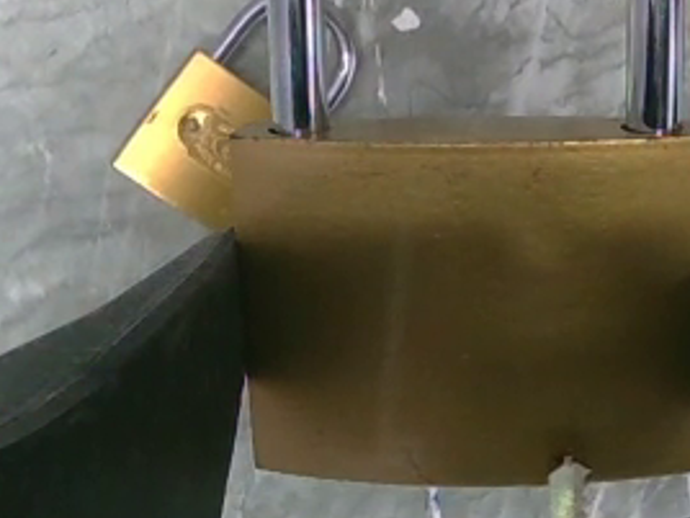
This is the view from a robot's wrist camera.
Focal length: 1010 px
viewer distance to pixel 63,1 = 22.5 centimeters
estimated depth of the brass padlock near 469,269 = 13.5 centimeters
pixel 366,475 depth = 14.8 centimeters
